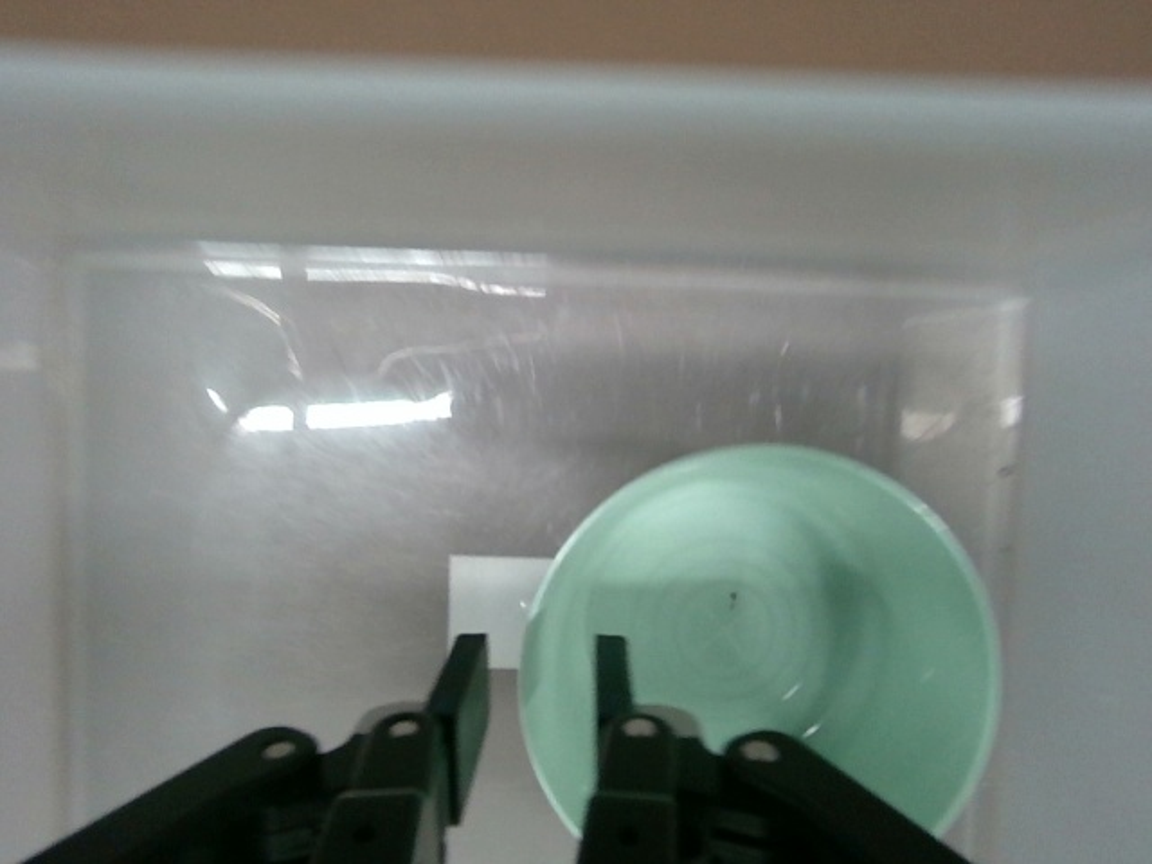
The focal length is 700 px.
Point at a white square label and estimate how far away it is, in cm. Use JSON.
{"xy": [486, 603], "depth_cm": 21.6}
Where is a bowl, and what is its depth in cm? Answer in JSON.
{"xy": [792, 630], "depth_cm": 21.5}
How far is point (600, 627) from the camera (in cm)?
21.5
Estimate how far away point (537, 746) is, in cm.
18.5
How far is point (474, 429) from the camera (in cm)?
21.4
